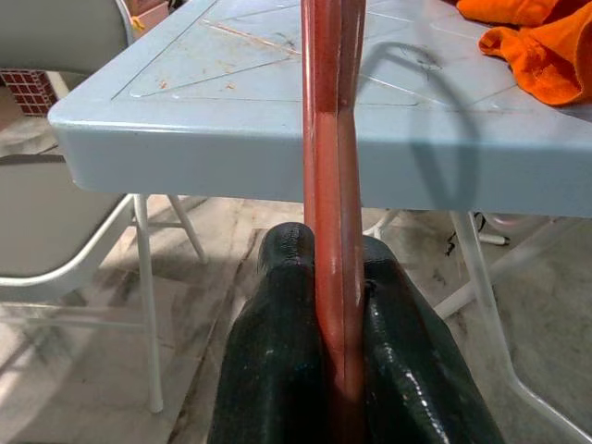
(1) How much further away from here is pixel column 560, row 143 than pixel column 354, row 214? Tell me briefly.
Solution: Looks like 9.8 cm.
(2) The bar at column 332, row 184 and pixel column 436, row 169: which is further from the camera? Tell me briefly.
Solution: It would be pixel column 436, row 169.
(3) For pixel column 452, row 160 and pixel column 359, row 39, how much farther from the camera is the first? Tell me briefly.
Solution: It's 9.8 cm deeper.
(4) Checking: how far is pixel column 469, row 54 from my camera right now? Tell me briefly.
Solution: Estimated at 25.1 cm.
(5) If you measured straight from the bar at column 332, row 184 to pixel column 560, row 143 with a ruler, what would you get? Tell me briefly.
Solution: They're about 15.0 cm apart.
